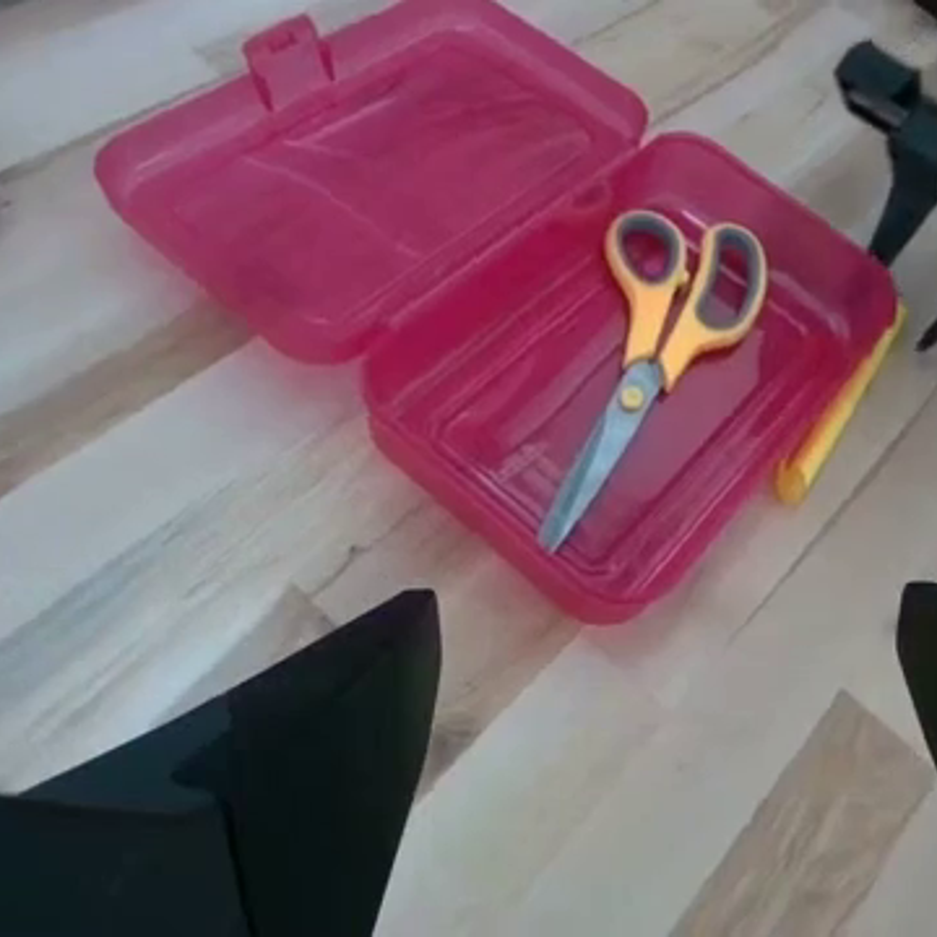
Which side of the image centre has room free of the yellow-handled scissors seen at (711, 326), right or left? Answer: left
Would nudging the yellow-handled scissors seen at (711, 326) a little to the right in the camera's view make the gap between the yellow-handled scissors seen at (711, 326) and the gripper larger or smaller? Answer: larger
